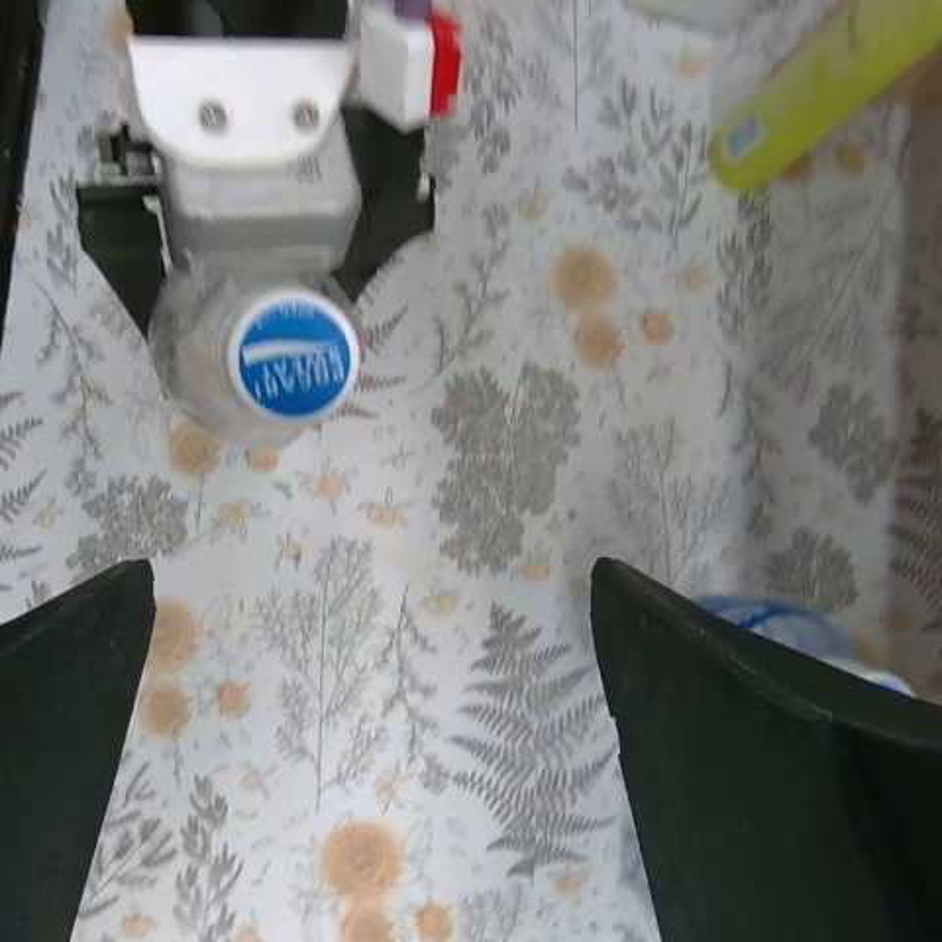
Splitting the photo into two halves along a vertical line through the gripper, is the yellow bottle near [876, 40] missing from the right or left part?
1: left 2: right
1
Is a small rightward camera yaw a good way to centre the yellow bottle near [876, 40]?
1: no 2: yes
2
